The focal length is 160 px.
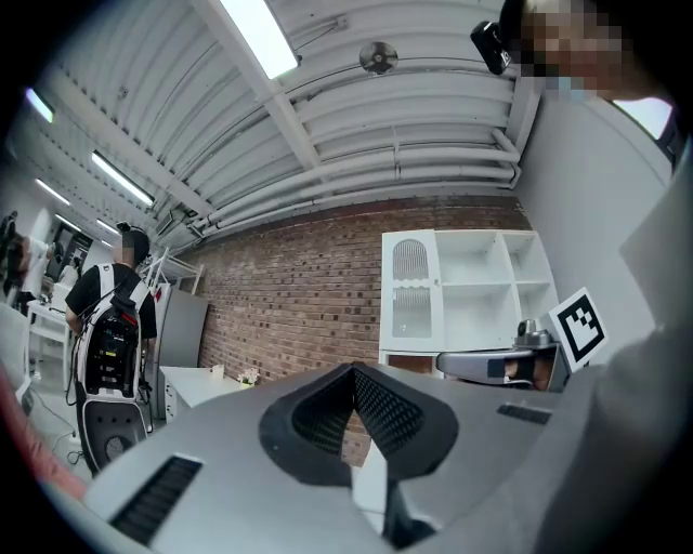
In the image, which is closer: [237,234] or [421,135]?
[421,135]

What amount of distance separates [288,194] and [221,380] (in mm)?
1945

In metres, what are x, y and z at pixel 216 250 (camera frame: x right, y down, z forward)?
(-2.122, -0.442, 2.173)

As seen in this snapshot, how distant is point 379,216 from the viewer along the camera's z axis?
1391 mm

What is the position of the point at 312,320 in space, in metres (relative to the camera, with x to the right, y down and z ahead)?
(-0.282, 0.335, 1.231)

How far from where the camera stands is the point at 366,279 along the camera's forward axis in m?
1.213

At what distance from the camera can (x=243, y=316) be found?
4.874 ft

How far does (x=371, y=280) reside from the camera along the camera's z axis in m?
1.197

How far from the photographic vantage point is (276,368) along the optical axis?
46.29 inches

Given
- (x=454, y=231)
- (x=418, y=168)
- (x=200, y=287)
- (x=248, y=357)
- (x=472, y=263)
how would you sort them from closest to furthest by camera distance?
(x=454, y=231) → (x=472, y=263) → (x=418, y=168) → (x=248, y=357) → (x=200, y=287)

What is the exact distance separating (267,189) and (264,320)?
1267 millimetres

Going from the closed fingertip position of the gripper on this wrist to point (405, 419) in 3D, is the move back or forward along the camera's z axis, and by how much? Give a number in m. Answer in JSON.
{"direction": "back", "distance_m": 0.055}

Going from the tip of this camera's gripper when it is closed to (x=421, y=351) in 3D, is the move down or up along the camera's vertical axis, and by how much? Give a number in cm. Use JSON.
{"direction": "down", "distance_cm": 27.3}

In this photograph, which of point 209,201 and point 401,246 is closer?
point 401,246

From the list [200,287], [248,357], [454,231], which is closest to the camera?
[454,231]

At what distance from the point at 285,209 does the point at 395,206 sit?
113.8 centimetres

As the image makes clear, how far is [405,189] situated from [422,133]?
556 mm

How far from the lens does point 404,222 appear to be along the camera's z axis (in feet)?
4.240

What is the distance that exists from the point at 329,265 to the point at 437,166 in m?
1.218

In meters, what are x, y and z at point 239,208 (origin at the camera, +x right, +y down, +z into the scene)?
(-1.447, -0.931, 1.839)

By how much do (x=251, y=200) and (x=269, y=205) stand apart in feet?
0.647

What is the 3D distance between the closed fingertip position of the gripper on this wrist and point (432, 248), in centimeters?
85.8

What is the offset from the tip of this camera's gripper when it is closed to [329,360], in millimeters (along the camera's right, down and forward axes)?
(-142, 537, 970)

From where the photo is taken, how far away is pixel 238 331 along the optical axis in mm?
1439

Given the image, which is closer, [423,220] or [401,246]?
[401,246]

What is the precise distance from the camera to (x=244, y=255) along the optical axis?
5.987 ft

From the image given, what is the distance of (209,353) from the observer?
148.3cm
